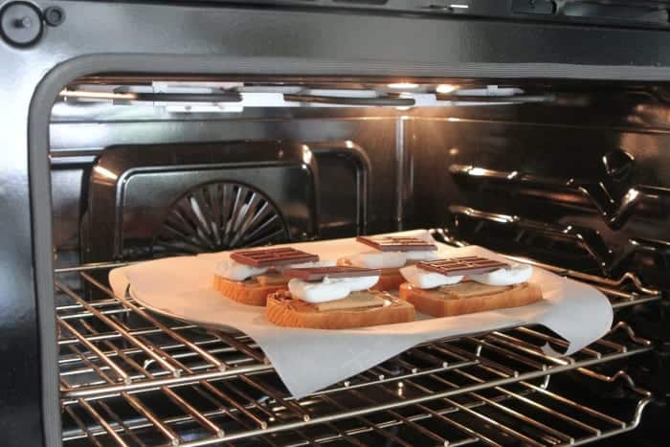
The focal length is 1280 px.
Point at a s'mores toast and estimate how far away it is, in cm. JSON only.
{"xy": [334, 300], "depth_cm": 103.6}
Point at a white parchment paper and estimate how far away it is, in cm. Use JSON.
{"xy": [350, 345], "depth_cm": 97.5}
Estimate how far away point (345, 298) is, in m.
1.043
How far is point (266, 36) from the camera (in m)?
0.824
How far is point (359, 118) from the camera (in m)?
1.292
